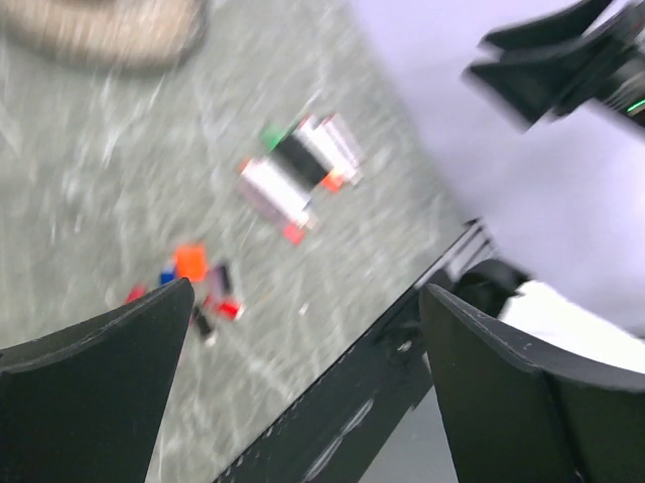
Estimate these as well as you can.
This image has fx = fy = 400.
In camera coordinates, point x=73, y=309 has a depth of 32 centimeters.
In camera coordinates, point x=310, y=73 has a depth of 61 centimeters.
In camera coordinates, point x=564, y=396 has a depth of 6 centimeters.
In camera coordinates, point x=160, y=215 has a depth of 39 centimeters.
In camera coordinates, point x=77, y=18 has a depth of 39 centimeters.
